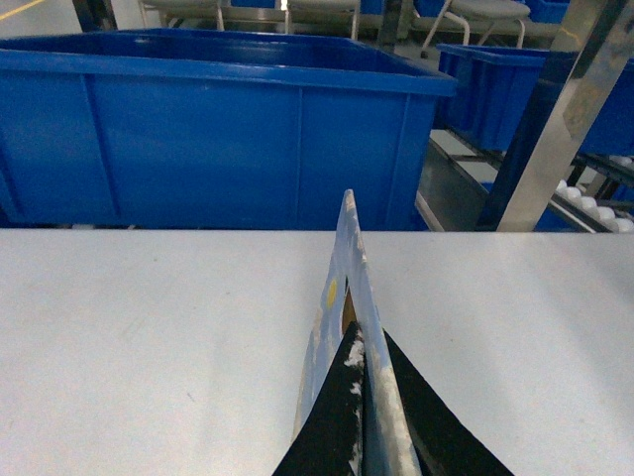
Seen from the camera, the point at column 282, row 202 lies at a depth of 42cm.
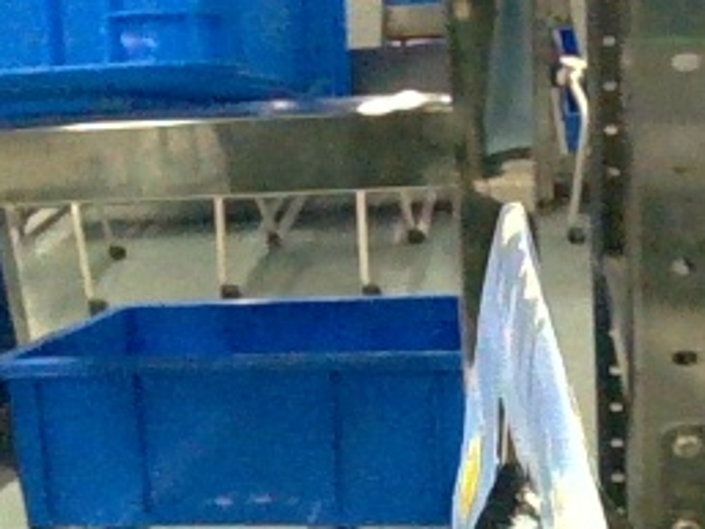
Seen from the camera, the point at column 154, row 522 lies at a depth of 108cm.
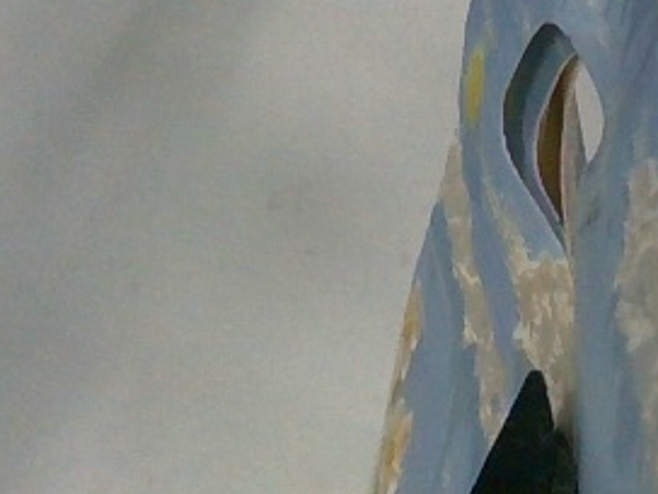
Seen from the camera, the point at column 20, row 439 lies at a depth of 26cm.
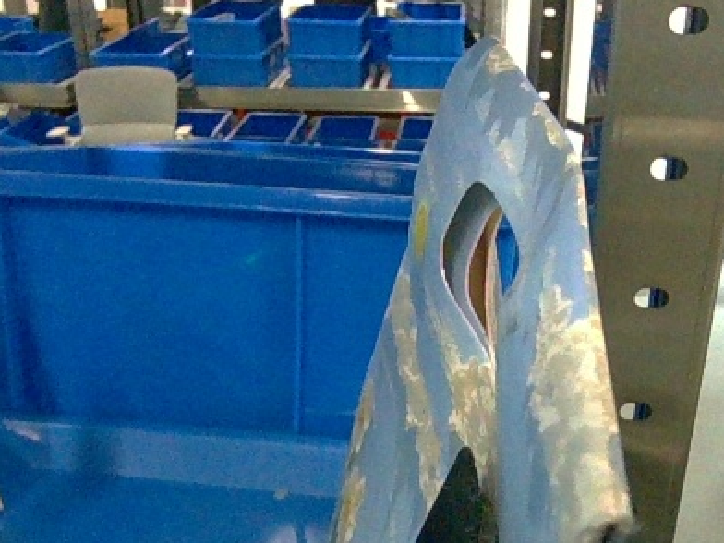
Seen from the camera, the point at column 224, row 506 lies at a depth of 44cm.
